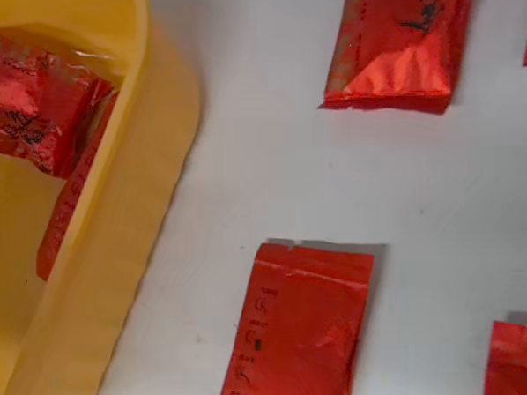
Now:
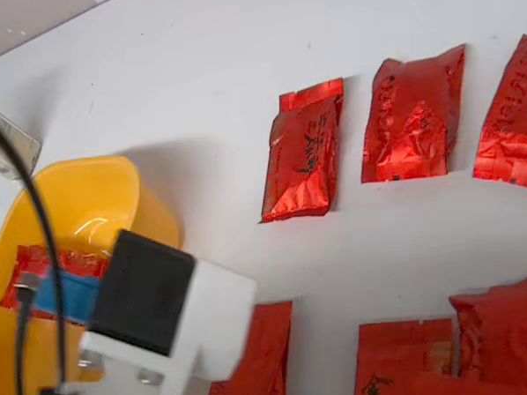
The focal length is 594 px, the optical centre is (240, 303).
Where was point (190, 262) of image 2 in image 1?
moved
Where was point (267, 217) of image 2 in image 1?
[335, 99]
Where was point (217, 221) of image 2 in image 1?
[245, 89]
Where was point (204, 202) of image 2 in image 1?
[231, 52]
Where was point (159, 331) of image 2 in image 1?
moved
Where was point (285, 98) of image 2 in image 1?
out of view
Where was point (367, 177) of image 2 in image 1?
out of view
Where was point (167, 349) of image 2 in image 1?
moved
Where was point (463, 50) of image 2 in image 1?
out of view
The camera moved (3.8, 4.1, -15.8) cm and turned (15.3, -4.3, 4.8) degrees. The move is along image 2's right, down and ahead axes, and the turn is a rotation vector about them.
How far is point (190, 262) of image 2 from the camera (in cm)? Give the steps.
Match in image 1: it moved, so can't triangulate
Depth by eye ≈ 16.5 cm
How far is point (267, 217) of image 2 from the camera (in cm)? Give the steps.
Match in image 1: (335, 99)
Lens distortion: small, but non-square pixels can throw off triangulation
Depth by eye ≈ 42.2 cm
